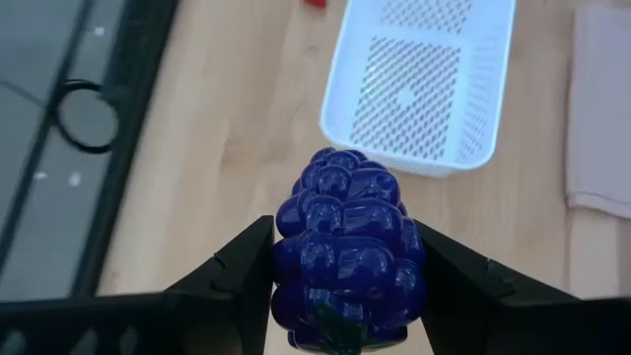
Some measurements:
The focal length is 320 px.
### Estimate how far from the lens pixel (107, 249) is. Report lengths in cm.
about 37.3 cm

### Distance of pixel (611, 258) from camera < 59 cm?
yes

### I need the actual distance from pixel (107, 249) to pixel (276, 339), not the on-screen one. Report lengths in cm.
about 22.5 cm

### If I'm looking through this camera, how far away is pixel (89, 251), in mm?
about 360 mm

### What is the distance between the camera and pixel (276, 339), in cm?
about 33.1 cm

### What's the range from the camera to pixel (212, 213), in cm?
about 36.8 cm

